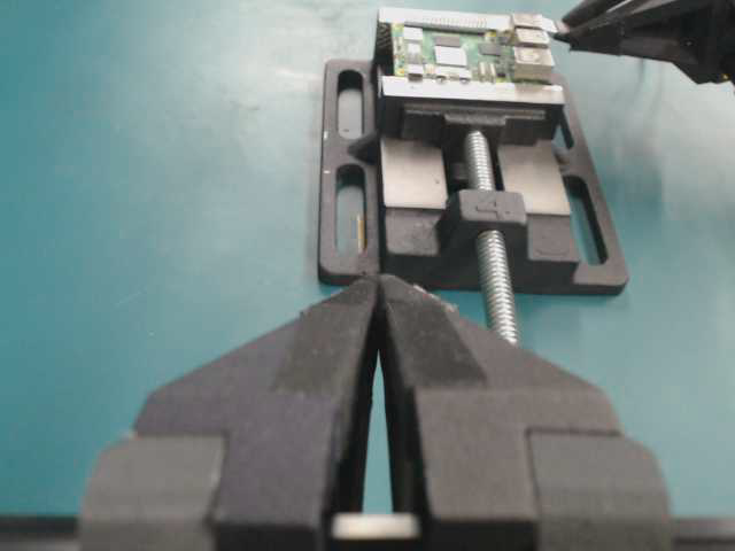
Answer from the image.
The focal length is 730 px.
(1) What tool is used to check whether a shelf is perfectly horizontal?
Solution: A spirit level
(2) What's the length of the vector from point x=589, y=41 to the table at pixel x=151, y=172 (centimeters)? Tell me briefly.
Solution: Close to 26.5 cm.
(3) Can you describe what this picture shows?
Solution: A black gripper's closed fingers are in front of a dark vise holding a green circuit board on a teal surface, with part of another black gripper at the upper right.
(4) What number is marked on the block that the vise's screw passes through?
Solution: The block is marked with a 4.
